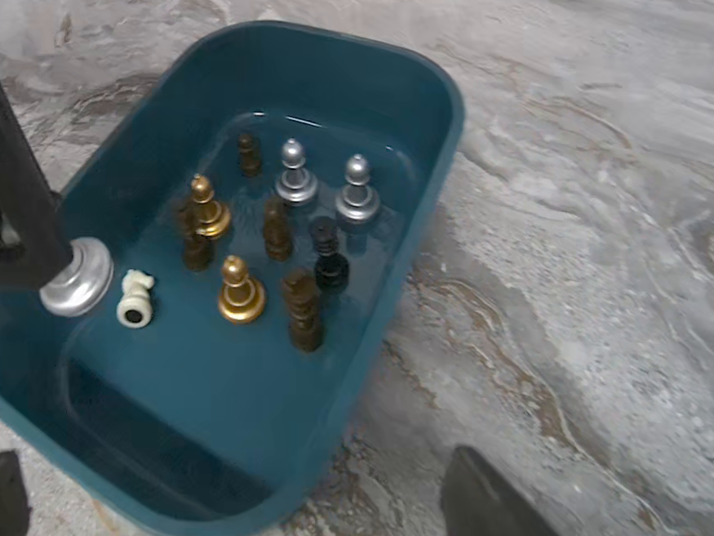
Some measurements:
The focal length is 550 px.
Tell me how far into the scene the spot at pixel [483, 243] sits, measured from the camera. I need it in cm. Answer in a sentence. It's roughly 31.8 cm from the lens.
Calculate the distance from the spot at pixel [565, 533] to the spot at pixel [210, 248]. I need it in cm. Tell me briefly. Best guess: 19.3 cm.
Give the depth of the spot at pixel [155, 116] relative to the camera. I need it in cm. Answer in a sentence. It's 28.9 cm away.
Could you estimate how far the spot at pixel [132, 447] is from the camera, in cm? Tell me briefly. Close to 25.1 cm.
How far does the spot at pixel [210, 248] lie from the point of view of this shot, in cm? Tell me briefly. Maybe 29.7 cm.
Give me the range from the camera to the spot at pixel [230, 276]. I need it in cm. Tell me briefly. Looks like 25.9 cm.
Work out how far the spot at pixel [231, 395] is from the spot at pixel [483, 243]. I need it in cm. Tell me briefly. Close to 15.3 cm.
